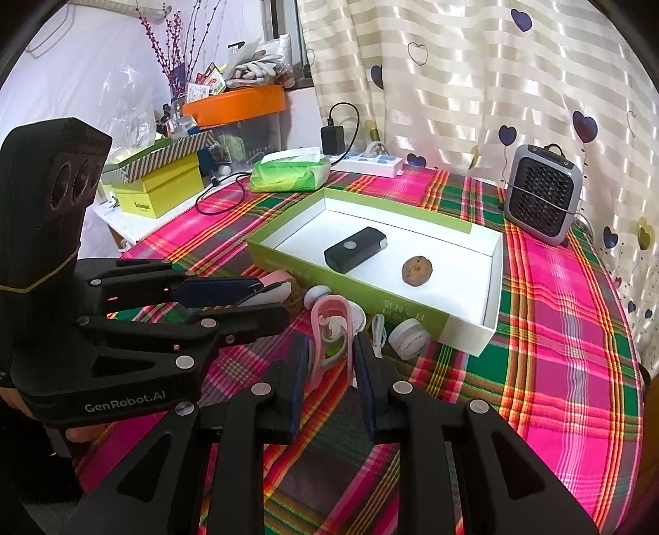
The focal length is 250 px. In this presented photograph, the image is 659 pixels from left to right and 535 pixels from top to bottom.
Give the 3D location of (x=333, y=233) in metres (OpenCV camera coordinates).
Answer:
(0.005, -0.053, 0.312)

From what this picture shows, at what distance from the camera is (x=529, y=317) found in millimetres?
188

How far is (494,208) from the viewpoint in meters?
0.359

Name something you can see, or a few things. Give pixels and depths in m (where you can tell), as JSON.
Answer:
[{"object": "white round case", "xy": [407, 339], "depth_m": 0.165}, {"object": "white cable", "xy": [379, 329]}, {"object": "pink clip", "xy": [331, 329], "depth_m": 0.131}]

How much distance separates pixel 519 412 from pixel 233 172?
69.7cm

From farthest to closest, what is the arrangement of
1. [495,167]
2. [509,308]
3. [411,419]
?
[495,167] → [509,308] → [411,419]

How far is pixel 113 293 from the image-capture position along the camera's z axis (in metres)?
0.107

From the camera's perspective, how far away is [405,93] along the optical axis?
403 millimetres

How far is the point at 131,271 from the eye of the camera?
125 mm

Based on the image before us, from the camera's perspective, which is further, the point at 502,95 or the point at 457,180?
the point at 457,180

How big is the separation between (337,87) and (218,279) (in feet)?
1.816

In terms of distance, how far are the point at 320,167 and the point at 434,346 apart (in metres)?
0.347

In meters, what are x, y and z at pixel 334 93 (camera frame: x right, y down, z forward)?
(0.013, -0.430, 0.483)

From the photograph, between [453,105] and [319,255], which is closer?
[319,255]

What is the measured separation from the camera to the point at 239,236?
0.332 m

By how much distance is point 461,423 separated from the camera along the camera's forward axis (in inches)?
2.42

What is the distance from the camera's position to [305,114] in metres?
0.587

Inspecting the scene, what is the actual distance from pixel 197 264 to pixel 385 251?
23.2 cm
